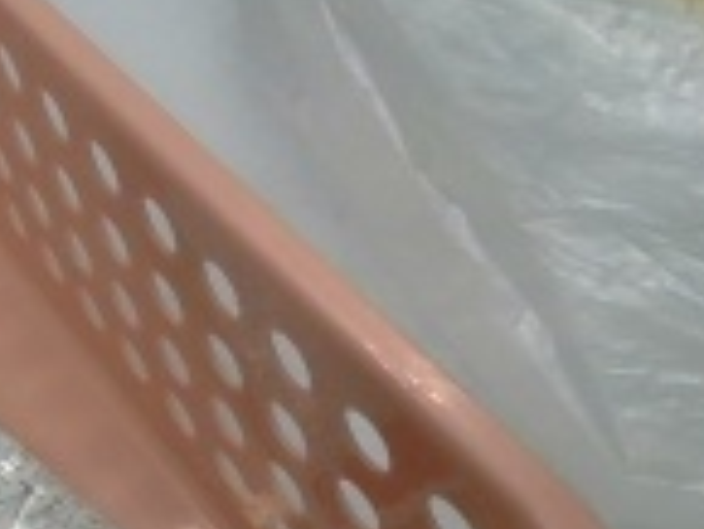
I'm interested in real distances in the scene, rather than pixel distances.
Checking: how far is the point at [21, 429] from the point at [157, 351]? Use a full sentence. -> The estimated distance from the point at [157, 351] to the point at [21, 429] is 0.046 m.
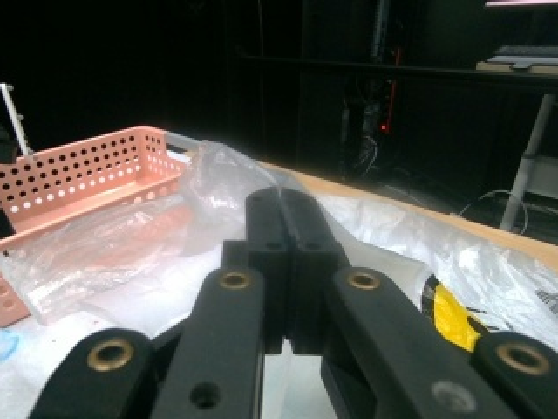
Checking: how far is the point at [114, 98] from the point at [147, 67]? Use a full sentence. -> The estimated distance from the point at [147, 67] to the point at [114, 98] is 0.160 m.
